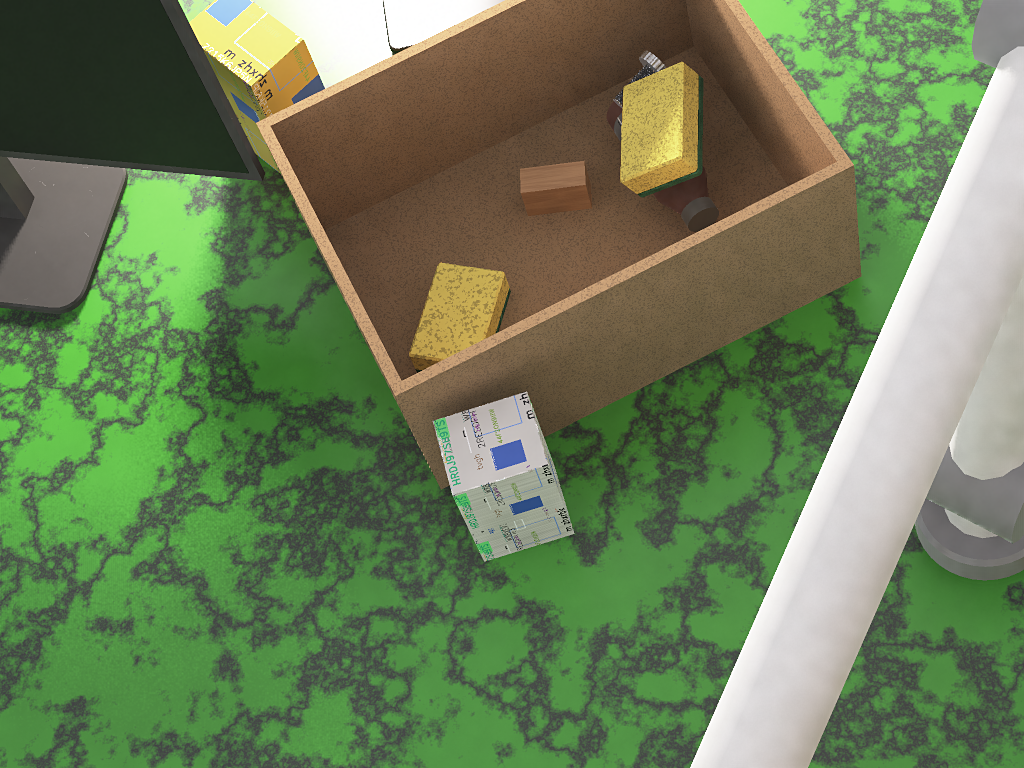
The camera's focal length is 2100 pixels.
Please tell me the depth of the block seen at (x=555, y=188) as seen from the camera. (Unit: m) Number only.

1.84

The box seen at (x=503, y=476) and point (x=403, y=271): which of them is farther from the lens?

point (x=403, y=271)

What is the direct line distance between point (x=829, y=233) and the block seen at (x=555, y=188)? (Unit: m) Number only.

0.26

Range to the sponge seen at (x=662, y=130)? (Unit: m) Number only.

1.77

How far away does point (x=129, y=208) sit from the point where this was shot? (Unit: m) Number only.

1.96

Camera-to-point (x=738, y=283) range? (Unit: m) Number only.

1.71

Work out how far point (x=598, y=133) is from the camera's viewpoint. (Unit: m) Number only.

1.90

